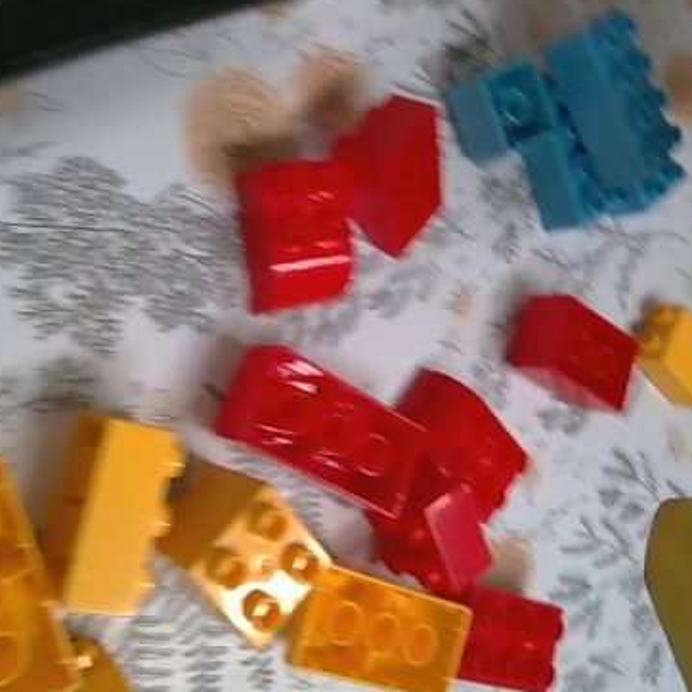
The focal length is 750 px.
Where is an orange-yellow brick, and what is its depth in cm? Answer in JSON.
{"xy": [369, 631], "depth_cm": 23.5}
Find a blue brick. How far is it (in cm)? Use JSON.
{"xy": [599, 67], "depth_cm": 28.2}
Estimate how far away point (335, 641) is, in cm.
22.8
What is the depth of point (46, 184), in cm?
21.8
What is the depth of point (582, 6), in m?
0.343
